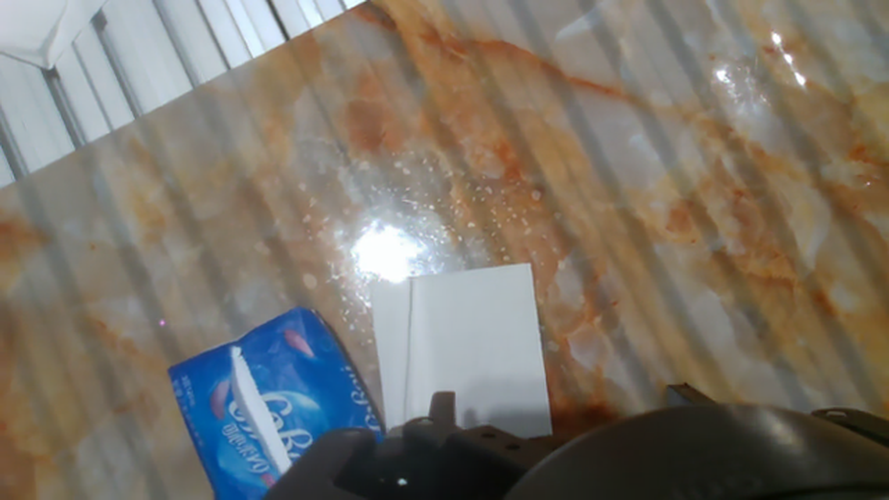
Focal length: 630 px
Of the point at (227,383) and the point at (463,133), the point at (227,383) is higher.
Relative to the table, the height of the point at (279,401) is 5.9cm.
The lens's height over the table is 42.9cm.
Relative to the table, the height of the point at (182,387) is 5.2cm.
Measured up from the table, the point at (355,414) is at 4.4cm.
